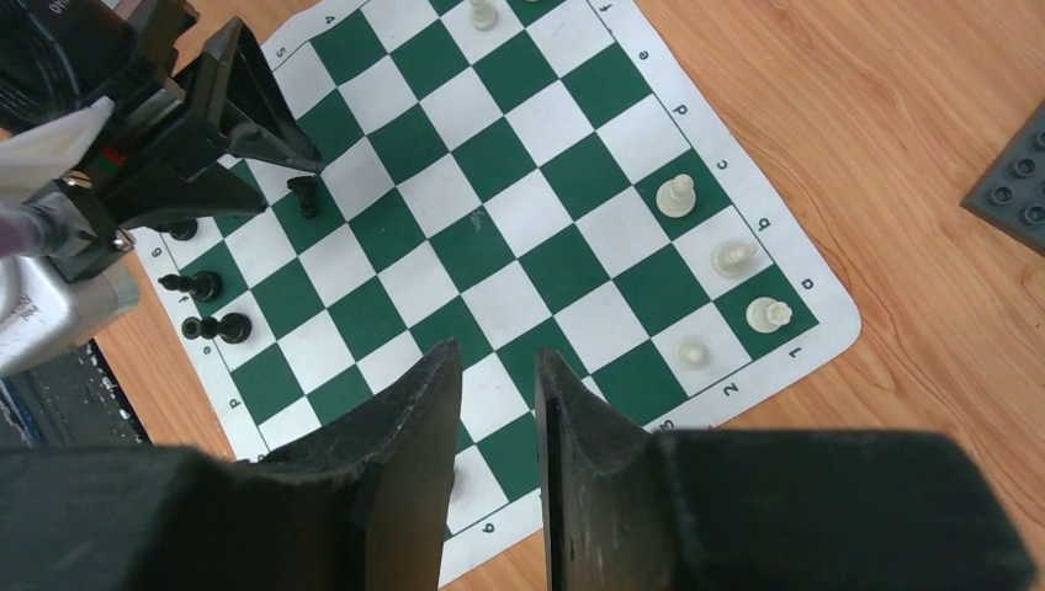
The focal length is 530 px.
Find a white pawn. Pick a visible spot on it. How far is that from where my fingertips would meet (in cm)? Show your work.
Where the fingertips would meet: at (496, 356), depth ~ 14.9 cm
White pawn: at (677, 196), depth ~ 26.9 cm
Ahead = object depth - fingertip depth = 26.9 - 14.9 = 12.0 cm
Right of the fingertips ~ 8.7 cm
Down from the fingertips ~ -6.7 cm
Total distance = sqrt(ahead**2 + right**2 + down**2) = sqrt(12.0**2 + 8.7**2 + (-6.7)**2) = 16.3 cm
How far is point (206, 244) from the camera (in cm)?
32.7
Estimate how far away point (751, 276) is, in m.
0.271
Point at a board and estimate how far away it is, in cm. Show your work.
Position in the image: (505, 136)
Edges: (208, 393), (707, 104)
Size in pixels = sqrt((707 - 208)**2 + (393 - 104)**2) = 577 px
True size ~ 33.4 cm
Depth = focal length * true size / size in pixels = 530 * 33.4 / 577 = 30.7 cm
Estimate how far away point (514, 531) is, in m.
0.283
